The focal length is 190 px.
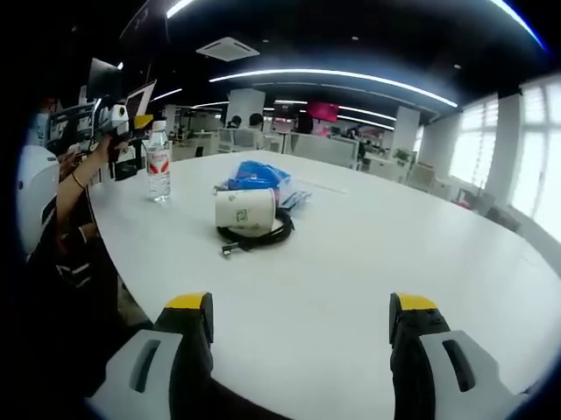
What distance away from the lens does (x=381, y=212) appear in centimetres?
49.8

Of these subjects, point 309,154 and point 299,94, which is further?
point 299,94

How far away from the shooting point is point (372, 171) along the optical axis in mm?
2909

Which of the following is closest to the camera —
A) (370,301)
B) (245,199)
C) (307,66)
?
(370,301)

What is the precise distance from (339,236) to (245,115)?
17.581 feet

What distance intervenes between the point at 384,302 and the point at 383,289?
25 mm

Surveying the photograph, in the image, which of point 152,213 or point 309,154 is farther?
point 309,154

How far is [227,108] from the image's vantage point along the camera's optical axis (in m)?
4.571

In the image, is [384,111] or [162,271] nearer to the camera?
[162,271]

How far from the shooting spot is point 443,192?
2.148m

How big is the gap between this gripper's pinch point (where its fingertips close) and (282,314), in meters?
0.068

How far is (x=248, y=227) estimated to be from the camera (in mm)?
272

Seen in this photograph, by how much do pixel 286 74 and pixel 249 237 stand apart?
5.052 meters

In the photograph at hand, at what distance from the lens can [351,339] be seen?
143 mm

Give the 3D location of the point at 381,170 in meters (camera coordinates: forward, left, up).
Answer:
(2.830, -1.509, 0.708)

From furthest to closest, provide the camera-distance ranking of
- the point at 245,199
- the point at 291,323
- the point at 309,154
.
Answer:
the point at 309,154, the point at 245,199, the point at 291,323

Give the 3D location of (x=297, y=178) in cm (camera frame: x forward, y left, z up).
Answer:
(67.6, -1.6, 12.1)

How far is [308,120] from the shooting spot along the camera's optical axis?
444.7 cm

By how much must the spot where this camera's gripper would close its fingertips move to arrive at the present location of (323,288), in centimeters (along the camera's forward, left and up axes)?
(8.3, -2.6, -3.9)

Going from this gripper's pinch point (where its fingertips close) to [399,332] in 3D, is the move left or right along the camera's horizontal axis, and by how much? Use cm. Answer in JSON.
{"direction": "right", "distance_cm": 4.1}

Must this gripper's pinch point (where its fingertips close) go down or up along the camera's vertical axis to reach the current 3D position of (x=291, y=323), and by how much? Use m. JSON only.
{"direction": "down", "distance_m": 0.056}

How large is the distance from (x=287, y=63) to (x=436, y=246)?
451.3 cm

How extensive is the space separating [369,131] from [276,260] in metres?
5.445

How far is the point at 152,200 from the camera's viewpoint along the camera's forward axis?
34.0 centimetres

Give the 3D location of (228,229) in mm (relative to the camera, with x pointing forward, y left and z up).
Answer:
(278, 103, -29)

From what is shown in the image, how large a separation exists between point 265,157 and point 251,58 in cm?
385.8

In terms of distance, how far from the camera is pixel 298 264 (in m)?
0.246
